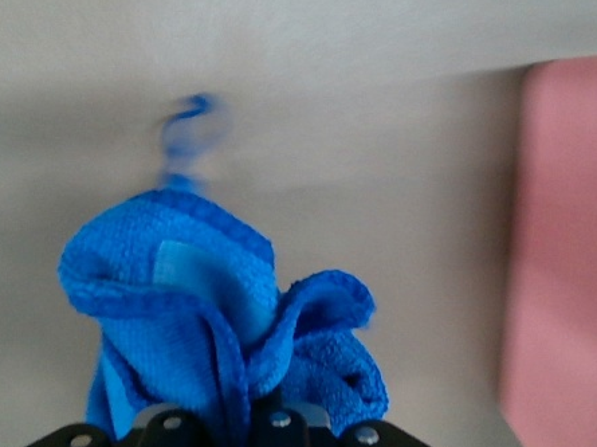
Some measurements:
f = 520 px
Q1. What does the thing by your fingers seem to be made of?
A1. It looks like soft, textured fabric, similar to terry cloth or microfiber.

Q2. Tell me the distance between the camera and the spot at 149,144. (Unit: cm)
A2. about 24.3 centimeters

Q3. What's the spatial distance between the wad at 218,316 and the spot at 494,164 in cm?
A3. about 20.3 centimeters

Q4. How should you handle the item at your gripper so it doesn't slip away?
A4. Pinch a thick fold firmly and move slowly, since it's soft and floppy.

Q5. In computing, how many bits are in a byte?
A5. Eight bits

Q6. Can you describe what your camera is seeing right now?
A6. My black gripper is at the bottom edge by a bunched-up blue cloth with a blurry loop on top, in front of a plain pale surface, with a pink object at the right.

